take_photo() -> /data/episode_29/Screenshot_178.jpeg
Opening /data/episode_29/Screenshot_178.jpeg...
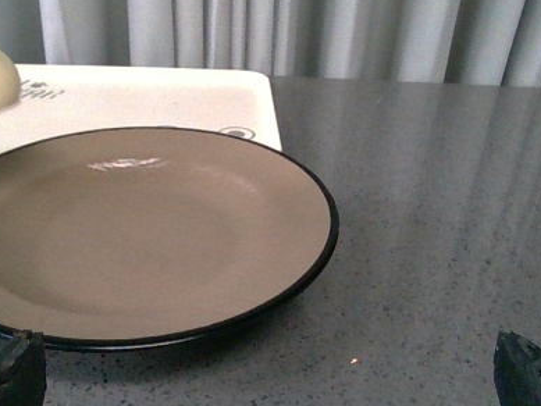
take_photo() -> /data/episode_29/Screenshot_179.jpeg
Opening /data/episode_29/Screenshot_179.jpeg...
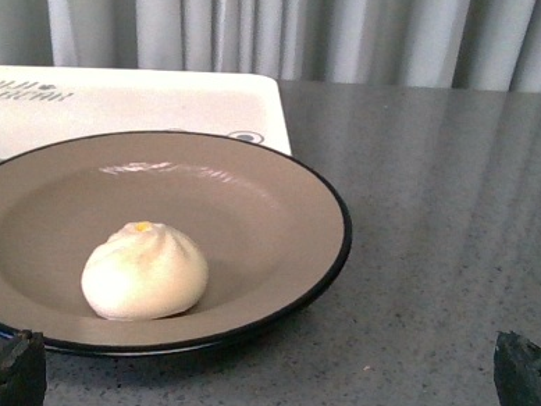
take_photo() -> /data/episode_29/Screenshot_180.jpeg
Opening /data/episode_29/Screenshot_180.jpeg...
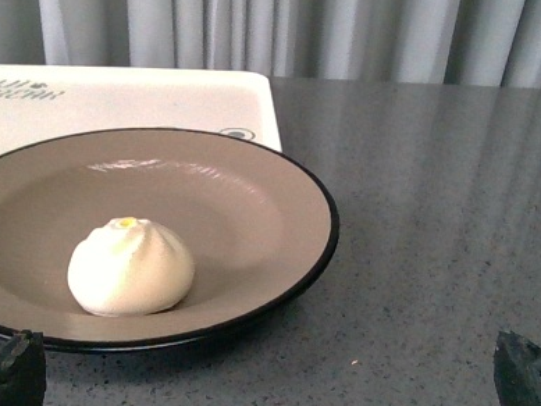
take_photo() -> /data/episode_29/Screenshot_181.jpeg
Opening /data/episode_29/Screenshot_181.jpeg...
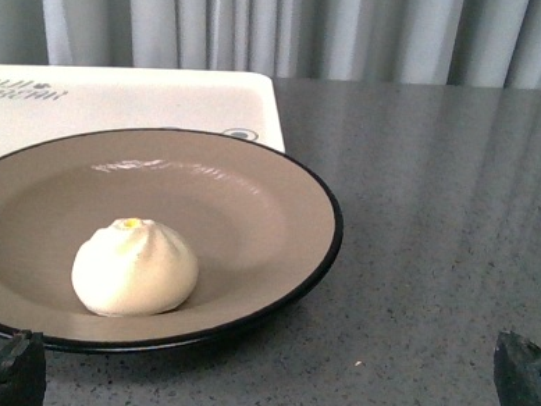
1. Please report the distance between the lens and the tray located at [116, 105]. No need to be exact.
~60 centimeters
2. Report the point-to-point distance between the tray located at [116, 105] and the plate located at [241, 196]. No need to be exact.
~30 centimeters
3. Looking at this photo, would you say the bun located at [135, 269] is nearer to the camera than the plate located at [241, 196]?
yes
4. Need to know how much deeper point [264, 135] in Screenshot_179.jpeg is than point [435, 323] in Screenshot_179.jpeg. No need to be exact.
~23 centimeters
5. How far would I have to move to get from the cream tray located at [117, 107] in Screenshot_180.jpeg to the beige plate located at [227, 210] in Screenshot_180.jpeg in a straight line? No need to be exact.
~30 centimeters
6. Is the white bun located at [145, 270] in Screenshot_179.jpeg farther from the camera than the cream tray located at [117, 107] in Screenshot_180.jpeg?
no
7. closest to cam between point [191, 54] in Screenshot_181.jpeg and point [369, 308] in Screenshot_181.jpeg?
point [369, 308] in Screenshot_181.jpeg
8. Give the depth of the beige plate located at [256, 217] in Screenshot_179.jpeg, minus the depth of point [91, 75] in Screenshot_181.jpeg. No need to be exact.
-32 centimeters
